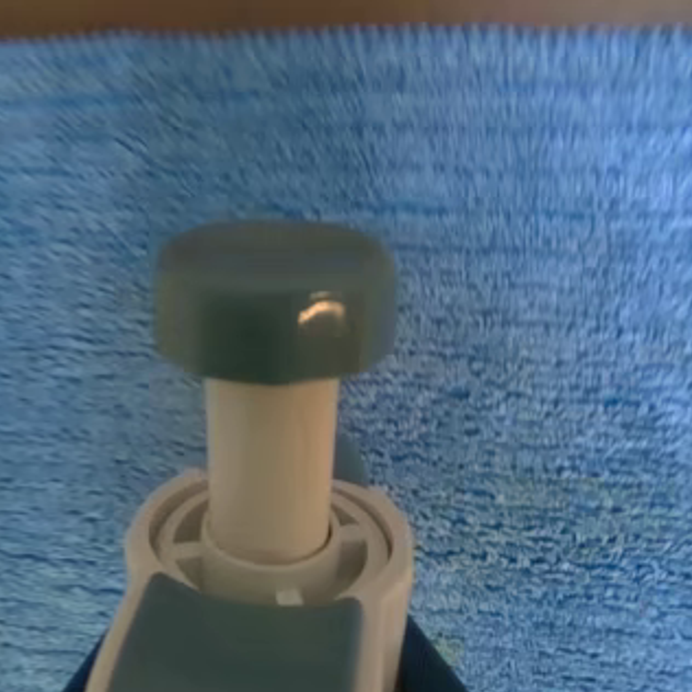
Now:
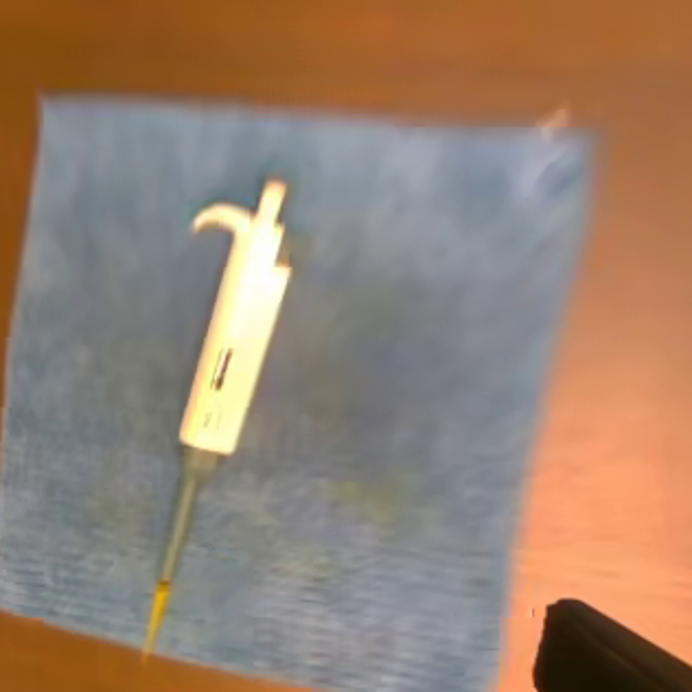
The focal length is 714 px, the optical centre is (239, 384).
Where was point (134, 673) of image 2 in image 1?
out of view
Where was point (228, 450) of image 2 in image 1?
out of view
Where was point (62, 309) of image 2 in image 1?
out of view
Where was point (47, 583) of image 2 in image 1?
out of view
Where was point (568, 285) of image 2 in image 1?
out of view
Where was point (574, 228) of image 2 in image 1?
out of view
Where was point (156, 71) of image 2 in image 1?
out of view
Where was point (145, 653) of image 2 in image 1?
out of view
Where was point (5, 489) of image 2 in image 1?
out of view
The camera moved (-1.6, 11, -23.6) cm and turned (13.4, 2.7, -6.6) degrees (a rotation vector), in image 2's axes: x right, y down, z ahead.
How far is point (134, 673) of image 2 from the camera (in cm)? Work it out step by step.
Match in image 1: out of view, so can't triangulate
Depth by eye ≈ 41.3 cm
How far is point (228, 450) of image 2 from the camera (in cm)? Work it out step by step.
Match in image 1: out of view, so can't triangulate
Depth by eye ≈ 38.2 cm
